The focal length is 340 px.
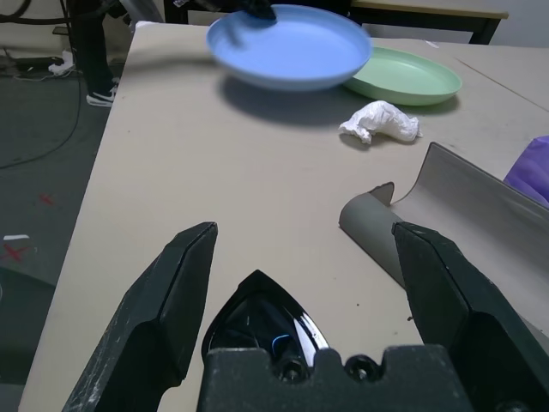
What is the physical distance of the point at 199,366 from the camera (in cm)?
16.1

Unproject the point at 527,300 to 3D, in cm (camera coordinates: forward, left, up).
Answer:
(21.5, -16.5, -6.0)

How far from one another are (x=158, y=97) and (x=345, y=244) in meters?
0.27

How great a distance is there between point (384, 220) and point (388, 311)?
0.06m

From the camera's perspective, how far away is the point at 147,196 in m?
0.25

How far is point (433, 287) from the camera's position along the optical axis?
9.3cm

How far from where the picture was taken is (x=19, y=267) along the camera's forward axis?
1.15 metres

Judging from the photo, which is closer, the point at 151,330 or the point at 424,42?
the point at 151,330

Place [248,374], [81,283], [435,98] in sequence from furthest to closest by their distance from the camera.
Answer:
[435,98] → [81,283] → [248,374]

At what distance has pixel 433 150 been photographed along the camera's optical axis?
0.25 metres

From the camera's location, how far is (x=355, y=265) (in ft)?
0.73

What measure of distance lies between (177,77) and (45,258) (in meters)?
1.08

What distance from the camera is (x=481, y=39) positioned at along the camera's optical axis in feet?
4.41

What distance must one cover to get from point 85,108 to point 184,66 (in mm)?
1922

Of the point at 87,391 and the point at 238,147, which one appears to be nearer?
the point at 87,391

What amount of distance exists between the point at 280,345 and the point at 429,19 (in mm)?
1428

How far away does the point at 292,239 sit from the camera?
0.23m

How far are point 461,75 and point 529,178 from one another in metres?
0.39

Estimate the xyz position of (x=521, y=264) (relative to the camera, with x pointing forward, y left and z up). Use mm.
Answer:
(229, -171, -39)

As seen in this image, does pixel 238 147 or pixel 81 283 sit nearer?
pixel 81 283

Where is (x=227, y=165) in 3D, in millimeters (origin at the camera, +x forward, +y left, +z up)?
(290, 37, 36)

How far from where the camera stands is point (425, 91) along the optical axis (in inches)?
18.65

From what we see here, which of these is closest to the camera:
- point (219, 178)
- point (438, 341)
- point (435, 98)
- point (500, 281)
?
point (438, 341)
